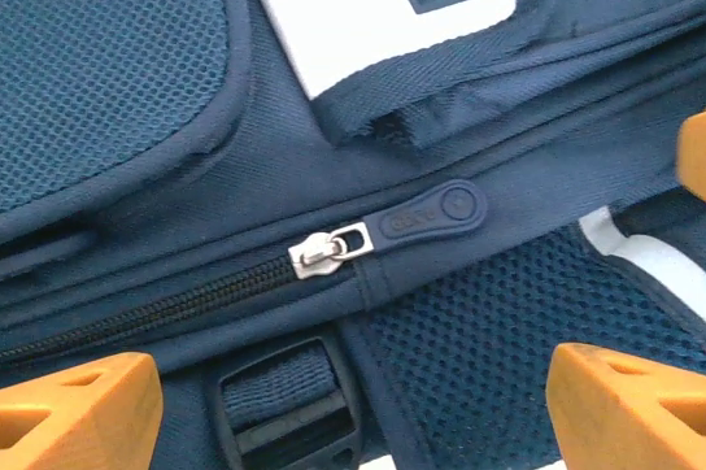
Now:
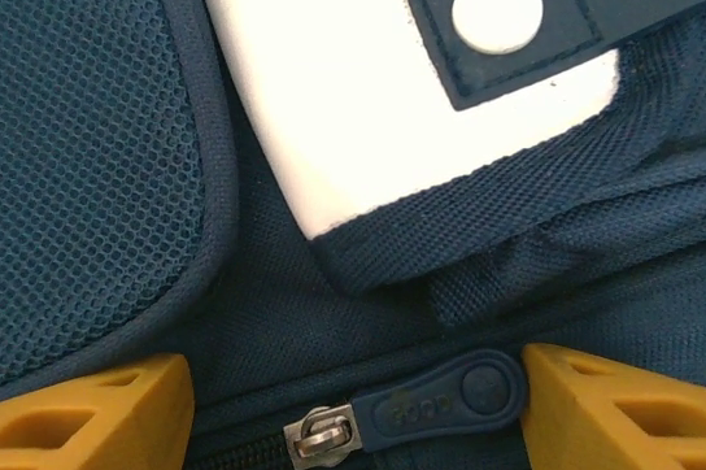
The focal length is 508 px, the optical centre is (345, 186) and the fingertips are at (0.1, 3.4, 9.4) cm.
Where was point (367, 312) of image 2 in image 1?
[355, 160]
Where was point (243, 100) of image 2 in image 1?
[263, 3]
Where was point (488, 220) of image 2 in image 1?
[440, 70]
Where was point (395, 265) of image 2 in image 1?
[381, 101]
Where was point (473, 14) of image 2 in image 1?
out of view
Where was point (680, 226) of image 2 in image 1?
[553, 88]
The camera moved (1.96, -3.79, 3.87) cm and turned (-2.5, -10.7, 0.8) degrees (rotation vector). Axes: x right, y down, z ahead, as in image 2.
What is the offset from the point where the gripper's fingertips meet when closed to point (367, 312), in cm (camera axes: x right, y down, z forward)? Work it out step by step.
Match in image 1: (355, 160)
Lens distortion: small
Without the rotation = (355, 160) rotated by (2.5, 10.7, -0.8) degrees = (451, 136)
Parallax in y = 136 − 312 = -176 px
Pixels from centre = 136 − 186 = -50 px
Depth = (focal length × move down − pixels from centre × move ahead) / parallax = (508 × (-3.79) − (-50) × 3.87) / (-176) = (-1925.32 − (-193.5)) / (-176) = -1731.82 / (-176) = 9.8 cm
Right of the camera = (x − centre x) × depth / focal length = (367 − 345) × 9.8 / 508 = 0.4 cm
Down from the camera = (y − centre y) × depth / focal length = (312 − 186) × 9.8 / 508 = 2.4 cm
Offset = (right, down, depth) − fingertips = (0.4, 2.4, 9.8) − (0.1, 3.4, 9.4) = (0.3, -1.0, 0.4) cm
Is that point where the fingertips would close? maybe
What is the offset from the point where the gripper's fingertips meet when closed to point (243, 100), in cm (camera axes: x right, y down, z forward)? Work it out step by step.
Match in image 1: (263, 3)
Lens distortion: small
Without the rotation = (263, 3) rotated by (2.5, 10.7, -0.8) degrees = (355, -19)
Parallax in y = -19 − 100 = -119 px
Pixels from centre = -19 − 186 = -205 px
Depth = (focal length × move down − pixels from centre × move ahead) / parallax = (508 × (-3.79) − (-205) × 3.87) / (-119) = (-1925.32 − (-793.35)) / (-119) = -1131.97 / (-119) = 9.5 cm
Right of the camera = (x − centre x) × depth / focal length = (243 − 345) × 9.5 / 508 = -1.9 cm
Down from the camera = (y − centre y) × depth / focal length = (100 − 186) × 9.5 / 508 = -1.6 cm
Offset = (right, down, depth) − fingertips = (-1.9, -1.6, 9.5) − (0.1, 3.4, 9.4) = (-2.0, -5.0, 0.1) cm
Is that point where the fingertips would close? no
